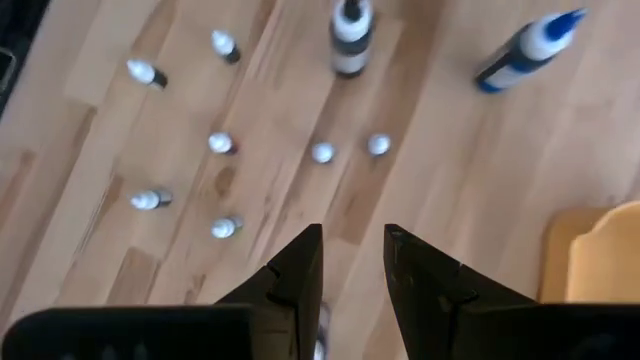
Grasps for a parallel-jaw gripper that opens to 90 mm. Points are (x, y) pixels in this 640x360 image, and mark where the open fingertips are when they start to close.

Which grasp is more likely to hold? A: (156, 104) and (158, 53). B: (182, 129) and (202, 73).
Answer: A

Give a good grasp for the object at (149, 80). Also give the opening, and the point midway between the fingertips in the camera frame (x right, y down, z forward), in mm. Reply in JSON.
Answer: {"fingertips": [[145, 94], [165, 62]], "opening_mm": 38, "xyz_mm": [-171, -103, 323]}

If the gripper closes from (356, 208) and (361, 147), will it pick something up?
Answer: No

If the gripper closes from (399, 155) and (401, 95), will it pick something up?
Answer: No

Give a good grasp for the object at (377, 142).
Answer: [[361, 134], [389, 160]]

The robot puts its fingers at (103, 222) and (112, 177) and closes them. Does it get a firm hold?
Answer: No

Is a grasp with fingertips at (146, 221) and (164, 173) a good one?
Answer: Yes

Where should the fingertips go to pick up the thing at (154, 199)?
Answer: [[158, 180], [159, 217]]

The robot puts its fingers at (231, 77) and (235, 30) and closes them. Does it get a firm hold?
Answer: Yes

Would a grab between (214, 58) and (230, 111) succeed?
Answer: No

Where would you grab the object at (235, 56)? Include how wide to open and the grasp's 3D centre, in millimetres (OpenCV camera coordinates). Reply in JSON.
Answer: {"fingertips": [[216, 65], [245, 41]], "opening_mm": 38, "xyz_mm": [-94, -127, 323]}

